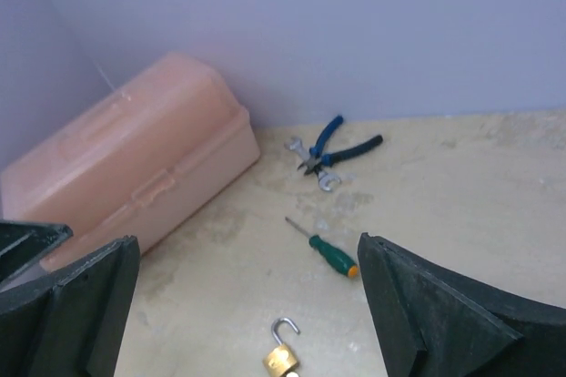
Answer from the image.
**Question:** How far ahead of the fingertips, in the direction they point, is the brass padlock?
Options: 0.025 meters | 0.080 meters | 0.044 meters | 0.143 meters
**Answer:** 0.080 meters

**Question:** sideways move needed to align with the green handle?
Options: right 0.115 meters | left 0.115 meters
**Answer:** right 0.115 meters

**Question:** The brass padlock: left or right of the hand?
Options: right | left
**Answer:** right

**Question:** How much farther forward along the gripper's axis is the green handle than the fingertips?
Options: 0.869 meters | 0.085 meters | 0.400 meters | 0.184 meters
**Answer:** 0.184 meters

